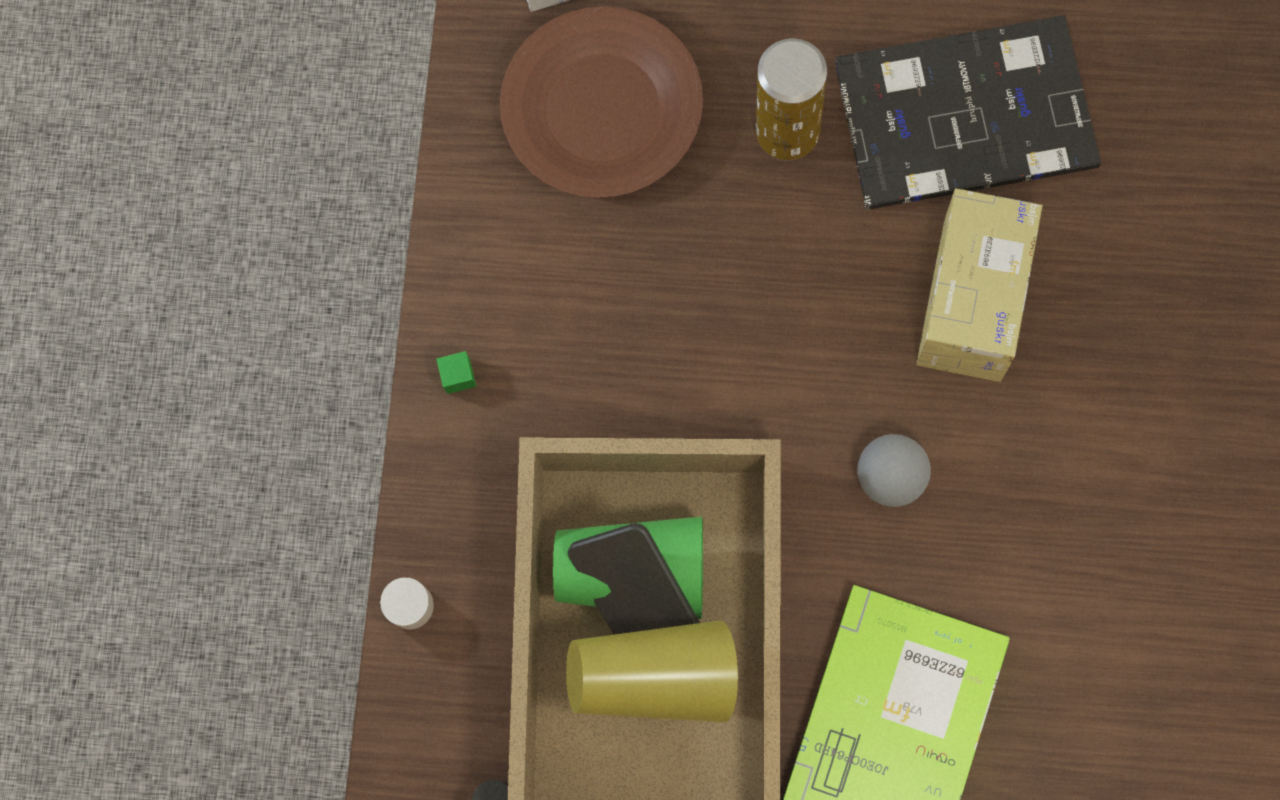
Input: How far are the book at pixel (x=966, y=112) and the cylinder at pixel (x=407, y=603) from each other?
Output: ~0.6 m.
Input: Is distance camera to the cylinder at pixel (x=407, y=603) smaller than 3 m?
Output: Yes.
Input: How far away from the viewer does the ball at pixel (x=894, y=470) sit?
Output: ~1.5 m.
Input: How far from the camera would you say the can at pixel (x=790, y=98) is?
Output: ~1.5 m.
Input: Does the point at (x=30, y=762) appear closer to the camera than the book at pixel (x=966, y=112) in this picture?
Output: No.
Input: Depth estimate for the point at (x=585, y=599), please.
Output: ~1.5 m.
Input: distance the point at (x=108, y=705) and the can at pixel (x=790, y=98)
Output: ~1.3 m.
Input: Does the point at (x=108, y=705) lie farther from the camera than the point at (x=467, y=494)?
Output: Yes.
